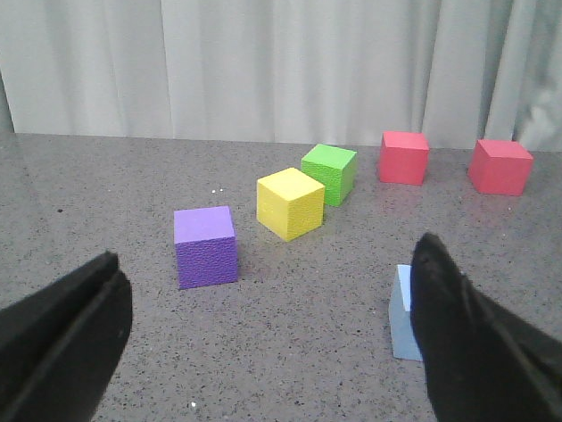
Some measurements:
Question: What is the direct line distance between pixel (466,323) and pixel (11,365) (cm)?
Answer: 7.6

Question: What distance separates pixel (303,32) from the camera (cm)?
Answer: 68.8

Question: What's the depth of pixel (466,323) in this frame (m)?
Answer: 0.083

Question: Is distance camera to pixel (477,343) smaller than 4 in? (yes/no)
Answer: Yes

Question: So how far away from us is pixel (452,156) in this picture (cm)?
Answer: 74.6

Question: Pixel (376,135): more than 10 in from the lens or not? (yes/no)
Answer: Yes

